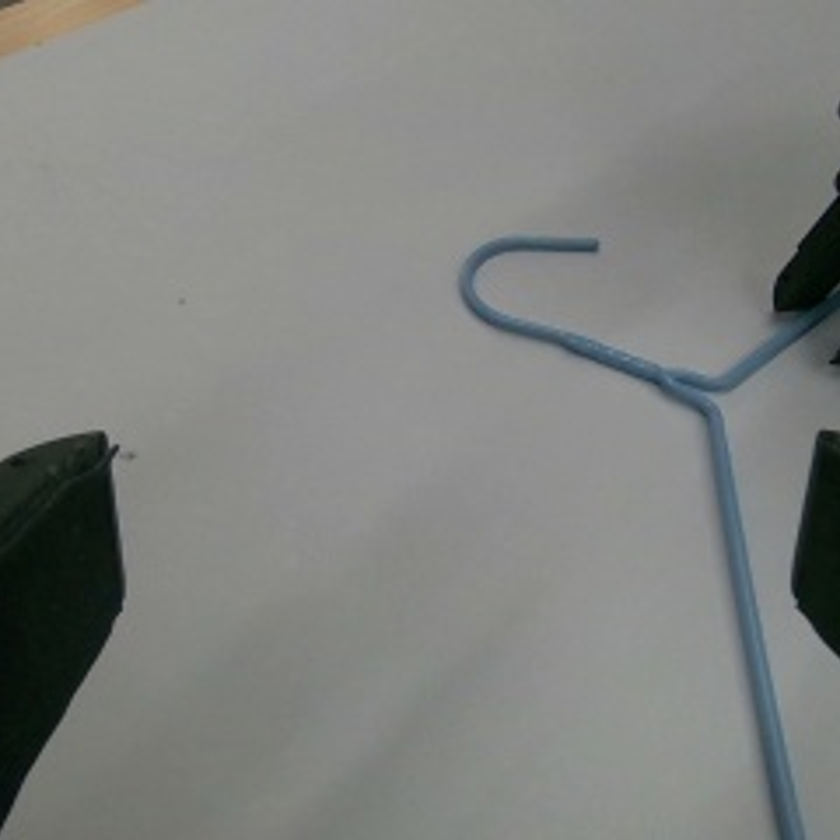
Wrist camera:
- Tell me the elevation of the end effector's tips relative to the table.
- 10.1 cm.
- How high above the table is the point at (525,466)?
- 0.0 cm.
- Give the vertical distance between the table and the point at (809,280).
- 1.6 cm.
